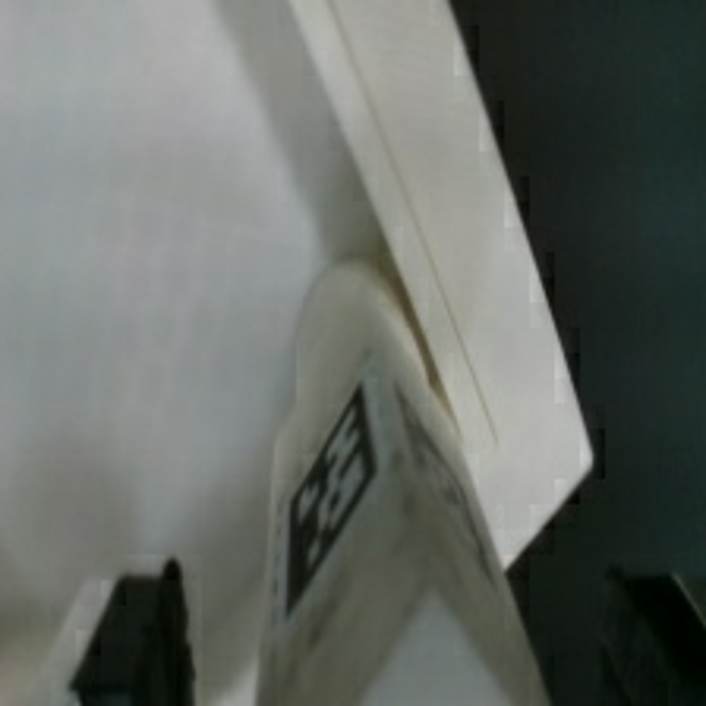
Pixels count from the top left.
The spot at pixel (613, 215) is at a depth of fifteen centimetres.
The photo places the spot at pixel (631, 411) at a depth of seventeen centimetres.
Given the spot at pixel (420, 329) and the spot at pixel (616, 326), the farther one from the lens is the spot at pixel (616, 326).
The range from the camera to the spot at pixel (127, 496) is fifteen centimetres.
